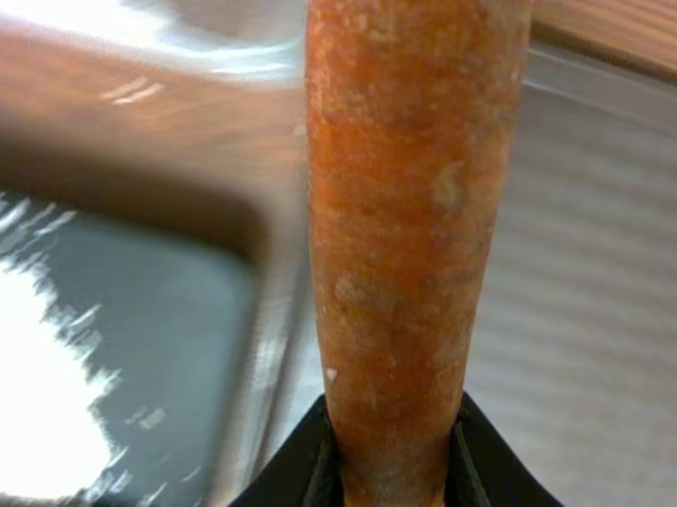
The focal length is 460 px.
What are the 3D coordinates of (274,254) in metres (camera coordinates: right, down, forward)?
(-0.032, 0.000, 0.240)

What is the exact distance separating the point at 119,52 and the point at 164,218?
0.264 ft

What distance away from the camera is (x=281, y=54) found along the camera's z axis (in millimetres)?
221

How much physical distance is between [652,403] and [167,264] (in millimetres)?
282

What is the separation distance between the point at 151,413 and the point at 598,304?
0.252 metres

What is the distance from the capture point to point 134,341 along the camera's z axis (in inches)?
9.89

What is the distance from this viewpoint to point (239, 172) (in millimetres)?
234

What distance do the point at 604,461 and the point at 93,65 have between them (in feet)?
1.143

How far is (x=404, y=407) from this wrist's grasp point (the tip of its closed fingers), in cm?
3.0

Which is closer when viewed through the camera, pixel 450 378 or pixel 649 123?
pixel 450 378

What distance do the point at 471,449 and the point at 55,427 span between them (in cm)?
26.7

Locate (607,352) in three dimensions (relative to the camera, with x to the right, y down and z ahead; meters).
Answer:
(0.152, 0.056, 0.244)

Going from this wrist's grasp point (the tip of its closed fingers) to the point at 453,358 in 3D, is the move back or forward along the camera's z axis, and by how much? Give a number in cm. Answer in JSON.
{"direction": "back", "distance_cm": 2.8}

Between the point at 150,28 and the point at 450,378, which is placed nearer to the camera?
the point at 450,378

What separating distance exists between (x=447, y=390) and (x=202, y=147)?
0.650ft

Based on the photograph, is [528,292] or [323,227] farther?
[528,292]

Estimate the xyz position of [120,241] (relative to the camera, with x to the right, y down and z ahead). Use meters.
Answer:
(-0.108, -0.006, 0.241)

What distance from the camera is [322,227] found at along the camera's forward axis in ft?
0.200

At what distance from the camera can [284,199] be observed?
0.772ft

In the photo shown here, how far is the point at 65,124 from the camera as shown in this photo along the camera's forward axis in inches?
9.22

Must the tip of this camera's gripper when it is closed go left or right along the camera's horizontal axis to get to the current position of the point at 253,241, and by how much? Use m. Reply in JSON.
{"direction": "left", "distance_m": 0.052}

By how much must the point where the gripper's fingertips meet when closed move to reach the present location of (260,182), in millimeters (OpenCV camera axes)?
(-47, -70, 140)

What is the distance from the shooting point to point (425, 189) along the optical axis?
5.2cm

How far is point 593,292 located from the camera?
0.237 m

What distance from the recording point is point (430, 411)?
0.069 meters
